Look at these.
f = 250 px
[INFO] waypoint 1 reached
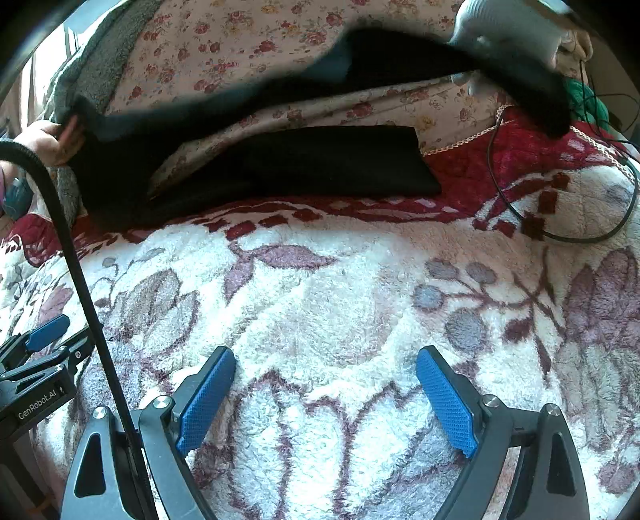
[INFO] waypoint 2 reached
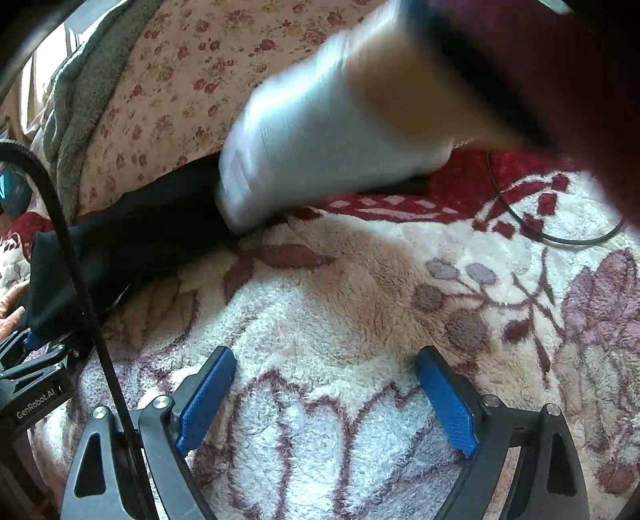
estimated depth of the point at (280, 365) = 0.111 meters.
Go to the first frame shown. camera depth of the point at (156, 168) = 0.291 meters.
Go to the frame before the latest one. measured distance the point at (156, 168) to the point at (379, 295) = 0.378 meters.
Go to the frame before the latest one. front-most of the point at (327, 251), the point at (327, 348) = The point at (327, 348).
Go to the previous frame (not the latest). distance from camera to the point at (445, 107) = 0.231 meters.
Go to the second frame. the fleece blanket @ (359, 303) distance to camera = 0.134 meters.
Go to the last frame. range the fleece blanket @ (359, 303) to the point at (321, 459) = 0.083 meters.
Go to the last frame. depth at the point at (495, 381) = 0.095 meters.
